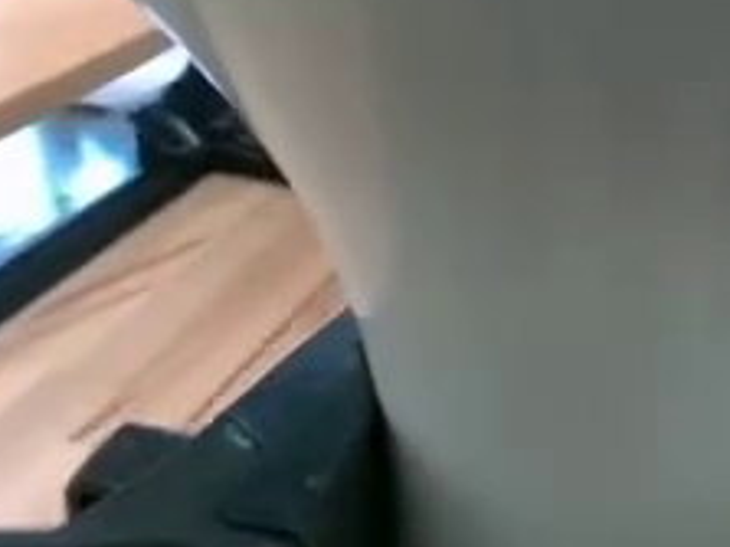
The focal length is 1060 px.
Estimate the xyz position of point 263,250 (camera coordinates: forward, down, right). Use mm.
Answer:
(605, -14, -56)

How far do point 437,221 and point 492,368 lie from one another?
1.1 centimetres

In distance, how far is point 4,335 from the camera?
1.768 ft

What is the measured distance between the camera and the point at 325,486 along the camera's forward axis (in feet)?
0.23

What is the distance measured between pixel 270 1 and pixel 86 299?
1.747 feet

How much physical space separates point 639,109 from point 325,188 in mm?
20

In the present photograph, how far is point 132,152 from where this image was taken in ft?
2.26

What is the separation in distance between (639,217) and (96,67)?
0.70 metres

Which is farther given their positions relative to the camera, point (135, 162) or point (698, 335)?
point (135, 162)

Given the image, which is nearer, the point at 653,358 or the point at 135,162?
the point at 653,358

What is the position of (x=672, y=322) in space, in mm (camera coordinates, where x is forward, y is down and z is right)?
(58, 3, 17)

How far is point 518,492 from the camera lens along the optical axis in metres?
0.07

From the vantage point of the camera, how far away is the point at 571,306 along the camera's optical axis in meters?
0.06

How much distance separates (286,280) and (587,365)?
20.40 inches

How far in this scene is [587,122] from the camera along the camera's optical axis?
50 mm

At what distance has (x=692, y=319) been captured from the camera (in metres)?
0.06

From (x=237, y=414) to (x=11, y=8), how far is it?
2.566ft

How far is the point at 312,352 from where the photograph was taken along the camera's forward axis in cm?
9.0

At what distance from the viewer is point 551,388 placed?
63 millimetres

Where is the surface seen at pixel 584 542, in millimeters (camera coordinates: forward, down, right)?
(69, 17, 14)

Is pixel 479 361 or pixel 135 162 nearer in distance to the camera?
pixel 479 361
